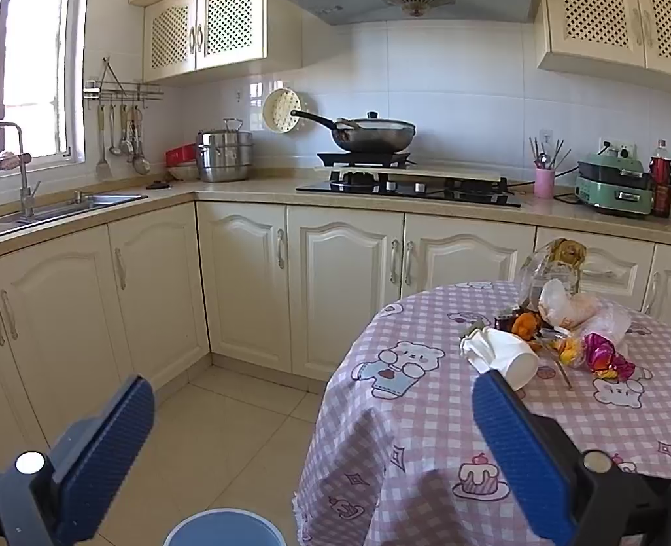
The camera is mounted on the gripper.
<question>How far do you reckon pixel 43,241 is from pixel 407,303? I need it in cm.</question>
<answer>94.3 cm</answer>
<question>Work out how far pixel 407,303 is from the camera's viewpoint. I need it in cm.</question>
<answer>66.1 cm</answer>
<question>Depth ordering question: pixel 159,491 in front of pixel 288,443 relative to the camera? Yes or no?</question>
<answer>yes</answer>
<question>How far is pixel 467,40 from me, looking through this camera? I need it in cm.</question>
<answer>144.3 cm</answer>
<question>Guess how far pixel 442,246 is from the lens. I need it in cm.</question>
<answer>118.4 cm</answer>
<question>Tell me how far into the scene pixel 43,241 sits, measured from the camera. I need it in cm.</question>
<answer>88.1 cm</answer>
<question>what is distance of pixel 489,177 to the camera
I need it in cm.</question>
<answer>124.2 cm</answer>
